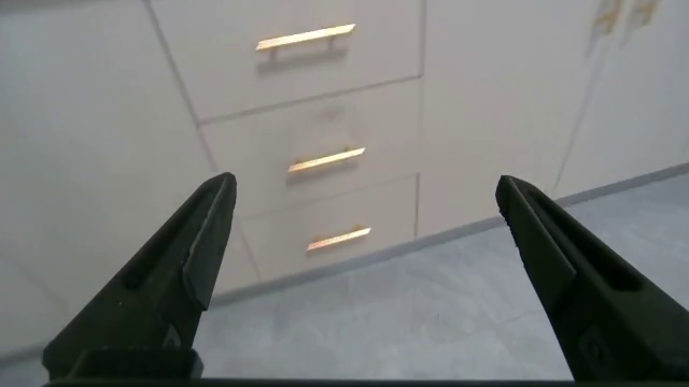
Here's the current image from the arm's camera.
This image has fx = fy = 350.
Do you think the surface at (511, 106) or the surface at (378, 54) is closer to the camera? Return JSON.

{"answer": "surface at (378, 54)"}

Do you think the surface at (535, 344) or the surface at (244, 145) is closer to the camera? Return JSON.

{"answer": "surface at (244, 145)"}

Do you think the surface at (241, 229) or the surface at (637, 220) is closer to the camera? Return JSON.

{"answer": "surface at (241, 229)"}

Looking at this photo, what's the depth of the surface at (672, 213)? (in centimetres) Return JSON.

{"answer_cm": 108.6}

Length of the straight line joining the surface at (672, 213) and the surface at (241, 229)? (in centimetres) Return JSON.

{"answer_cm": 128.7}

